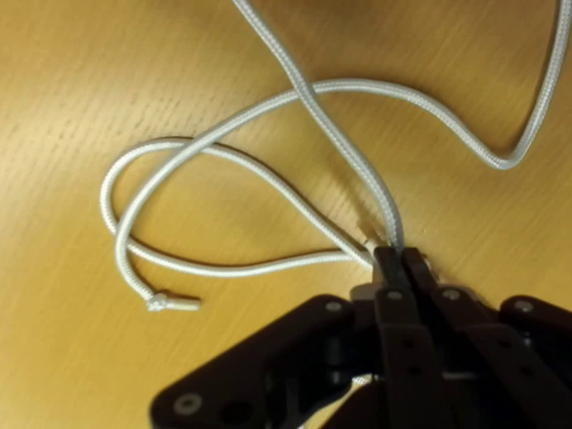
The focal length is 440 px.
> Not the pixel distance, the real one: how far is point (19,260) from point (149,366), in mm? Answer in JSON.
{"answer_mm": 101}
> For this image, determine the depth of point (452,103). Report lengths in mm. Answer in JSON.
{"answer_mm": 231}
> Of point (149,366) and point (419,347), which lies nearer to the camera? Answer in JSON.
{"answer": "point (419,347)"}
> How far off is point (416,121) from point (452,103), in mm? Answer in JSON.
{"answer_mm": 21}
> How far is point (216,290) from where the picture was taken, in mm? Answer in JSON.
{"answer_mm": 271}
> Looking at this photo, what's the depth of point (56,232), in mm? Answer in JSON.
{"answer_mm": 262}
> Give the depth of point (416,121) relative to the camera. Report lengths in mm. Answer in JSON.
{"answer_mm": 234}
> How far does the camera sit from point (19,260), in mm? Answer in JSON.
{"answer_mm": 269}
